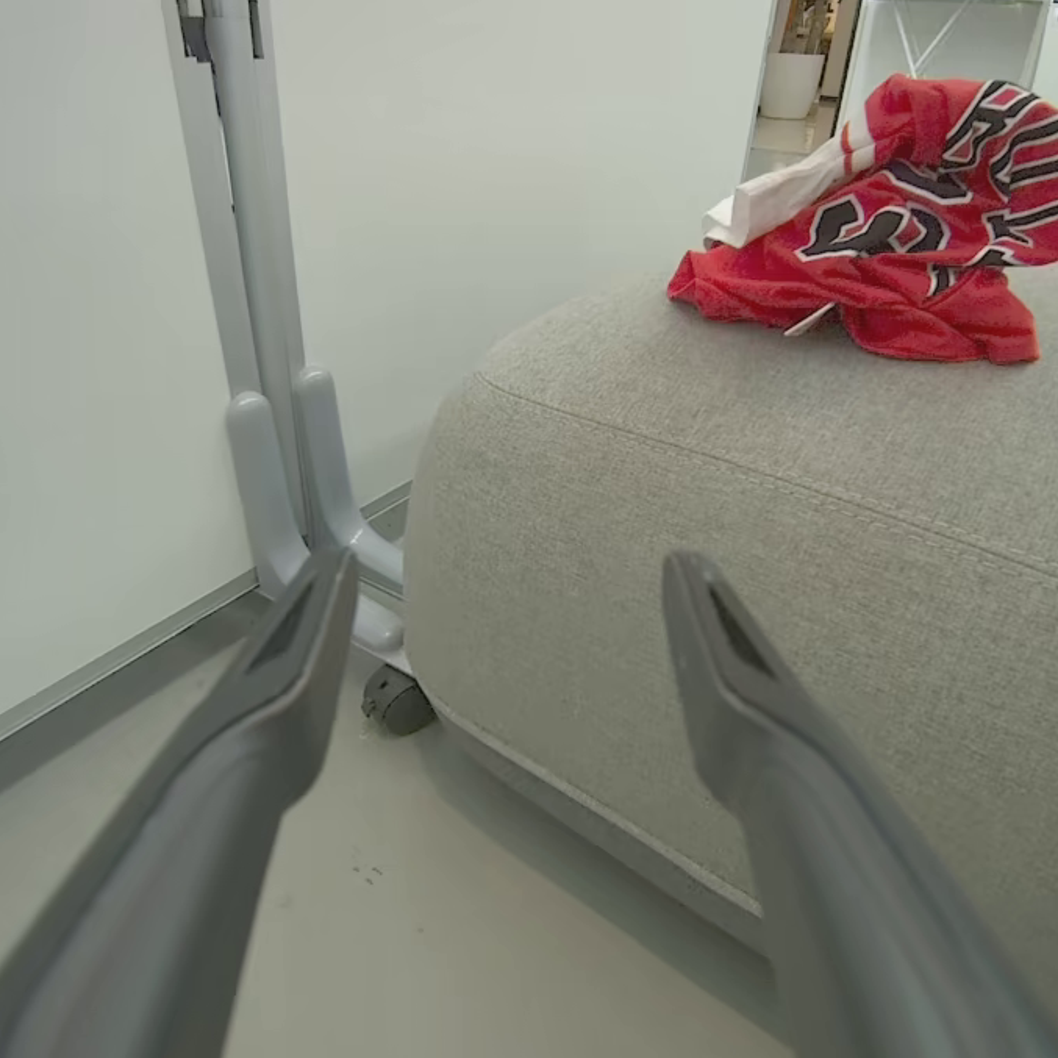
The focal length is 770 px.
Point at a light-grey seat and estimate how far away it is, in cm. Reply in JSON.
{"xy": [971, 589], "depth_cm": 27.9}
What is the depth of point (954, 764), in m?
0.283
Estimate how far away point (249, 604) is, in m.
0.738
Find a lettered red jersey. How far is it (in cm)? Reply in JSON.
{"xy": [893, 228], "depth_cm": 33.9}
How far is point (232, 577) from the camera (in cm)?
66.1
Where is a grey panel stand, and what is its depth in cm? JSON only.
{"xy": [266, 308], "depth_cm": 59.9}
